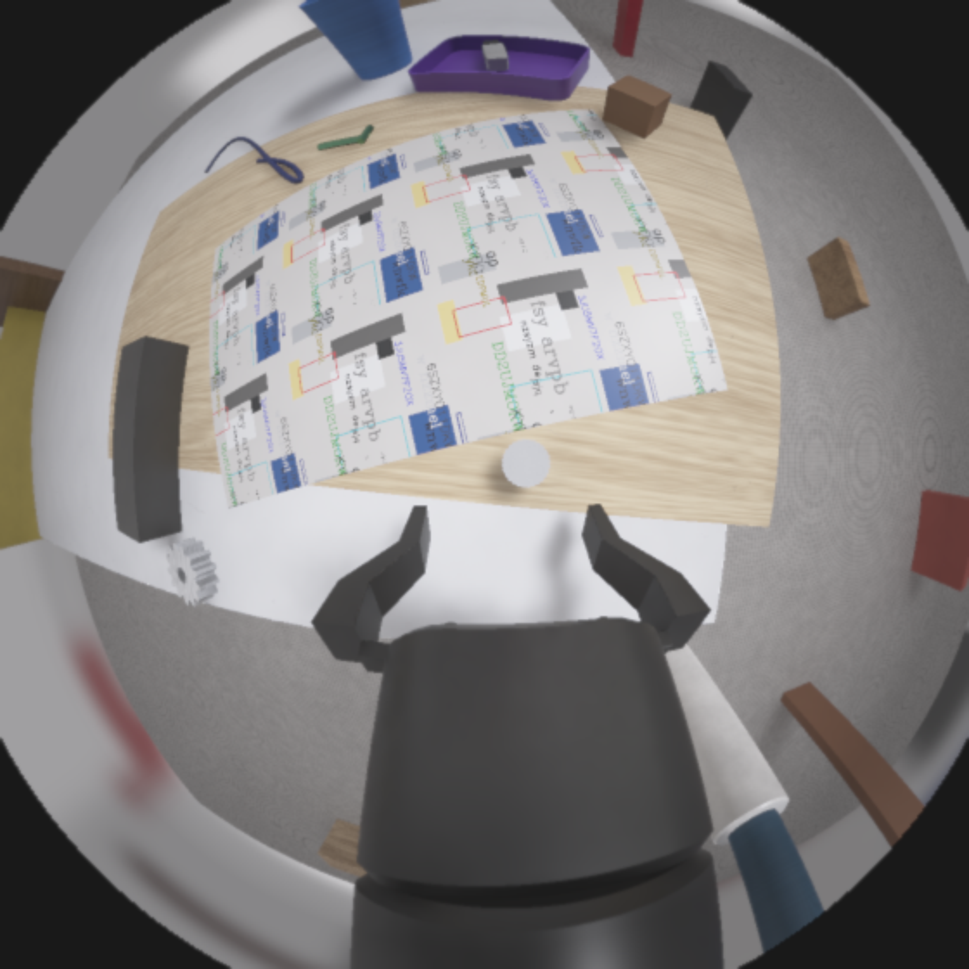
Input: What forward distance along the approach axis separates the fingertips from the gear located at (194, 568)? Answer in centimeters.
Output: 0.7 cm
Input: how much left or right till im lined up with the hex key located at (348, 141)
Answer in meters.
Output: left 0.104 m
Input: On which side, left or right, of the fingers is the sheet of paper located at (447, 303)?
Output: left
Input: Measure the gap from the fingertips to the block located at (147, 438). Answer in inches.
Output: 9.8 in
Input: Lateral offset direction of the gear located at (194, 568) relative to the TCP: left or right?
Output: left
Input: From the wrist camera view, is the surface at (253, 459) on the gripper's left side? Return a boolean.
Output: true
